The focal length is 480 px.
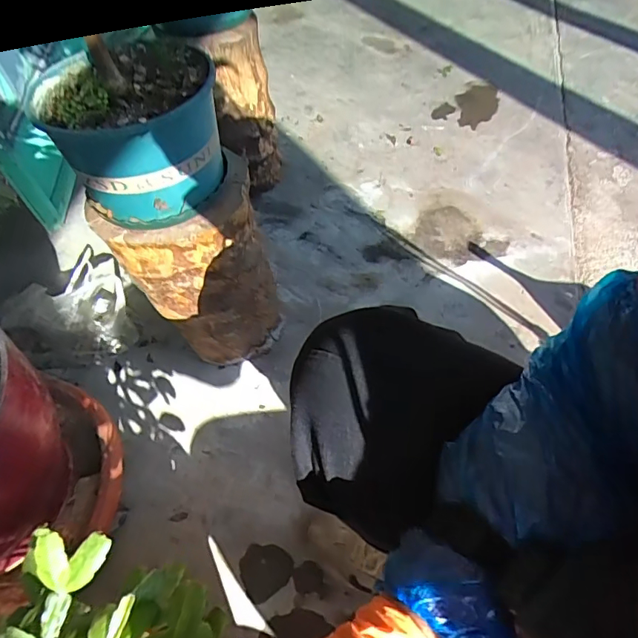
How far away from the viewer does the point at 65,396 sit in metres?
0.738

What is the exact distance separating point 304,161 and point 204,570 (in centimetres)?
84.4

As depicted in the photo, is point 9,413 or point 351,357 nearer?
point 351,357

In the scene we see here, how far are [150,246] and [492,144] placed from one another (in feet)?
2.885

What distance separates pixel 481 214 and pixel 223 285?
59.4 centimetres

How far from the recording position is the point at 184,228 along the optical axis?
0.609 meters

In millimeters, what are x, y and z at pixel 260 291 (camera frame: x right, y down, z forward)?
(-93, -43, 757)

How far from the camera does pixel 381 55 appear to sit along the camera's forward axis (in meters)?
1.347

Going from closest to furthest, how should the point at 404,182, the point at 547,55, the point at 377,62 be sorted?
1. the point at 404,182
2. the point at 377,62
3. the point at 547,55

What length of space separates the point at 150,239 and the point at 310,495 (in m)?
0.389

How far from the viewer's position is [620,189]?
3.285 ft

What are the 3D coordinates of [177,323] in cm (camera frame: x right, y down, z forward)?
(-21.7, 0.6, 73.7)

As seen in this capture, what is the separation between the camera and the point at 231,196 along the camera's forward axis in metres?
0.629

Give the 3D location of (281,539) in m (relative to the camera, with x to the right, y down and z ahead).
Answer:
(-0.052, 0.304, 0.661)

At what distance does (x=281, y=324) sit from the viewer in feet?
2.803

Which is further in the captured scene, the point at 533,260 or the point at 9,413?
the point at 533,260

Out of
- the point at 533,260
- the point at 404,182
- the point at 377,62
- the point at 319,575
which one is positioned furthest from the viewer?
the point at 377,62

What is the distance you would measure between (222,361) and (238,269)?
0.682ft

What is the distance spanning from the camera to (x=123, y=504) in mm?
688

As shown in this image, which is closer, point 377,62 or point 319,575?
point 319,575

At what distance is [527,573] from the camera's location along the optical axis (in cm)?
24.2

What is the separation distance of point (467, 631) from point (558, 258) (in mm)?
824

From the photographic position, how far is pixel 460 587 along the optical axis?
244 millimetres
